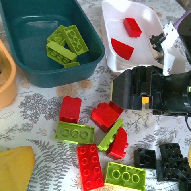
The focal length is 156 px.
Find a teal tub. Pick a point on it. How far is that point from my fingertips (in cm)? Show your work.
Where the fingertips would meet: at (111, 152), depth ≈ 9.4 cm
Teal tub: at (23, 32), depth ≈ 35.9 cm
Forward = object depth − fingertip depth = 35.9 − 9.4 = 26.5 cm
Right of the fingertips ≈ -20.0 cm
Down from the fingertips ≈ -18.3 cm
Distance = √(forward² + right² + down²) = √(26.5² + (-20.0)² + (-18.3)²) = 37.9 cm
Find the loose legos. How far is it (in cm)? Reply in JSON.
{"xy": [87, 167], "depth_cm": 23.2}
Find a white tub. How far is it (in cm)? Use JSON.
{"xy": [112, 24], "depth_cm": 46.2}
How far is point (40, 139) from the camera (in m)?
0.253
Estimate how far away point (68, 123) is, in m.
0.265
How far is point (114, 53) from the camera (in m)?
0.309
